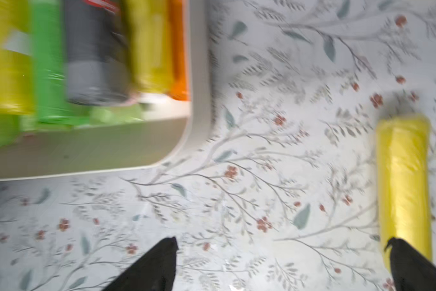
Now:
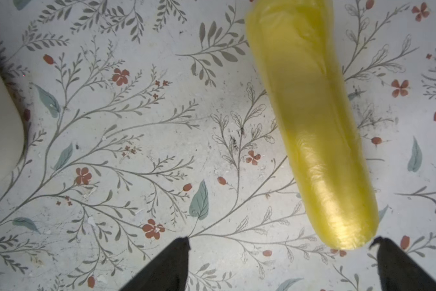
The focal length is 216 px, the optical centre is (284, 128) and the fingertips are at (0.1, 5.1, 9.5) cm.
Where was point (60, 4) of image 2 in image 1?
[259, 68]
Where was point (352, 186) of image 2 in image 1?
[423, 243]
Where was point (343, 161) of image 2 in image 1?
[421, 224]
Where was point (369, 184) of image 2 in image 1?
[431, 246]
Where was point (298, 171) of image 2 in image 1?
[386, 220]
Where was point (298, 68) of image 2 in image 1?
[407, 162]
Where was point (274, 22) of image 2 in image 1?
[402, 134]
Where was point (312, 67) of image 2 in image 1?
[416, 164]
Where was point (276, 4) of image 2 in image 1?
[405, 125]
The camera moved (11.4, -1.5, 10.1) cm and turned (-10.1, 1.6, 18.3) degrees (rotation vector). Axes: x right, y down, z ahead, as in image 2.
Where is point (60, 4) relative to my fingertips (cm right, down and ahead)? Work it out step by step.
Same point in image 1: (259, 68)
Lens distortion: small
Corrected for the turn = (259, 68) rotated by (10.1, -1.6, -18.3) degrees = (226, 38)
Parallax in x = 226 - 60 = 166 px
Pixels from centre = 226 - 284 = -58 px
Depth = (focal length * move right - pixels from centre * move ahead) / parallax = (216 * 11.4 - (-58) * 10.1) / 166 = (2462.4 - (-585.8)) / 166 = 3048.2 / 166 = 18.4 cm
Right of the camera ~ -19.2 cm
Down from the camera ~ -9.9 cm
Offset = (right, down, depth) - fingertips = (-19.2, -9.9, 18.4) - (0.1, 5.1, 9.5) = (-19.3, -15.0, 8.9) cm
Between the fingers? no
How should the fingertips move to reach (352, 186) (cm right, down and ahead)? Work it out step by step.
Same point in image 1: (423, 243)
Lens distortion: small
Corrected for the turn = (423, 243) rotated by (10.1, -1.6, -18.3) degrees = (428, 153)
Parallax in x = 428 - 352 = 76 px
Pixels from centre = 428 - 284 = 144 px
Depth = (focal length * move right - pixels from centre * move ahead) / parallax = (216 * 11.4 - 144 * 10.1) / 76 = (2462.4 - 1454.4) / 76 = 1008 / 76 = 13.3 cm
Right of the camera ~ 4.2 cm
Down from the camera ~ 3.3 cm
Offset = (right, down, depth) - fingertips = (4.2, 3.3, 13.3) - (0.1, 5.1, 9.5) = (4.1, -1.8, 3.8) cm
Between the fingers? no
